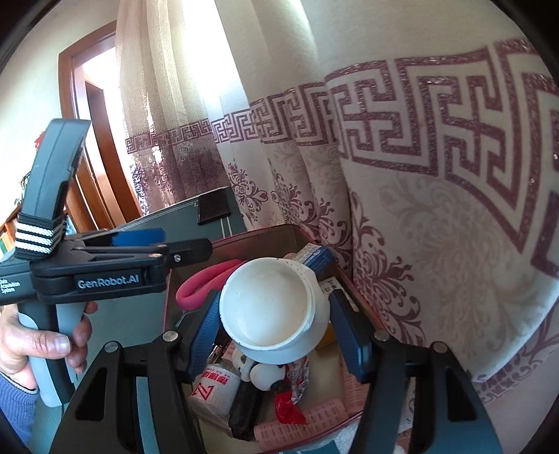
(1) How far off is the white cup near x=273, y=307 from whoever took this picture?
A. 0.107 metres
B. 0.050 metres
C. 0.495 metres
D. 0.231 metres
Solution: A. 0.107 metres
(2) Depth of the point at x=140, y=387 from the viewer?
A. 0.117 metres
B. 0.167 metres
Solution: B. 0.167 metres
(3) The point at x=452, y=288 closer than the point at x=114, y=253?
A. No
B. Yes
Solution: B. Yes
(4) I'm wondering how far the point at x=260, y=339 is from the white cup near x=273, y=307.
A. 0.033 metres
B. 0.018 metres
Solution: B. 0.018 metres
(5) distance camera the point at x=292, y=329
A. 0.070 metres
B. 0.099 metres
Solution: B. 0.099 metres
